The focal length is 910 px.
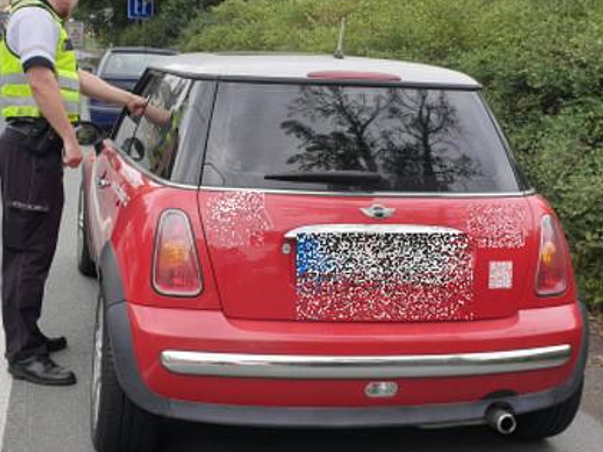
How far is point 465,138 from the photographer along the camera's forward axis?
3472mm

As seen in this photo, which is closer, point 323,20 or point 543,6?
point 543,6

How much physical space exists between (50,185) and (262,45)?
12.3 m

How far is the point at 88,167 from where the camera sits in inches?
232

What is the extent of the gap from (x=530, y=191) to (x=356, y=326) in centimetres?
91

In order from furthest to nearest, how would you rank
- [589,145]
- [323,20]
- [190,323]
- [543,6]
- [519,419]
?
[323,20], [543,6], [589,145], [519,419], [190,323]

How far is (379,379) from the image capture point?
3.07 metres

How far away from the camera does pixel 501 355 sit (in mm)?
3218

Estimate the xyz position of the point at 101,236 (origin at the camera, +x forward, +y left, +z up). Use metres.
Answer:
(4.13, 0.91, -0.05)

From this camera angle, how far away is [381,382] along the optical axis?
10.1 feet

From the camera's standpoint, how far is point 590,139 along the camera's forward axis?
620 centimetres

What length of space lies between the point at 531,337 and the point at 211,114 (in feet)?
4.52

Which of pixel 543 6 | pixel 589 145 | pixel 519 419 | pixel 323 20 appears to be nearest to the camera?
pixel 519 419

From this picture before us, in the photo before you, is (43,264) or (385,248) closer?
(385,248)

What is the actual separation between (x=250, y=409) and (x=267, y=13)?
52.8 ft

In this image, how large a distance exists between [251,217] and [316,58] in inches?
42.9

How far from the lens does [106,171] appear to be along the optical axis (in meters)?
4.54

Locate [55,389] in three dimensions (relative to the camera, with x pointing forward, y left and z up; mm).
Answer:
(4061, 1100, -731)

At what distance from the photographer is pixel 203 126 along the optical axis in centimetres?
327

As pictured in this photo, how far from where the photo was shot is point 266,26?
1681 centimetres

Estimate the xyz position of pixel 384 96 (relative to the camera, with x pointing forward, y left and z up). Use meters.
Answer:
(3.41, -0.31, 0.48)

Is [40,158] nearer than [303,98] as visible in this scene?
No

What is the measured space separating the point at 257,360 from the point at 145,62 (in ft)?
38.7
